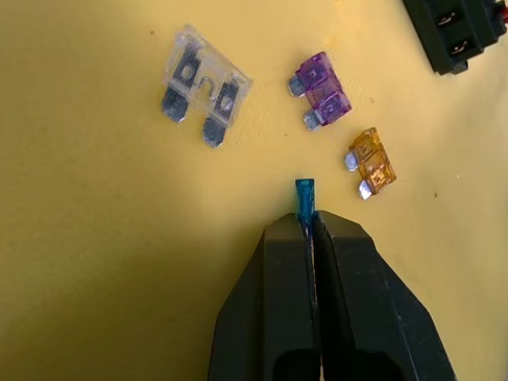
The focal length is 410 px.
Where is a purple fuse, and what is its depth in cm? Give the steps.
Pixel: (315, 80)
Endpoints: (303, 63), (331, 122)
Span in pixels = √((331 − 303)² + (122 − 63)²) = 65 px
True span ≈ 1.9 cm
Distance from the camera = focal length × true span ÷ span in pixels = 410 × 1.9 ÷ 65 = 12.0 cm
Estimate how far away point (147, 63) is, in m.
0.082
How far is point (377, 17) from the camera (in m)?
0.169
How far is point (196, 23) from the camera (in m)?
0.093
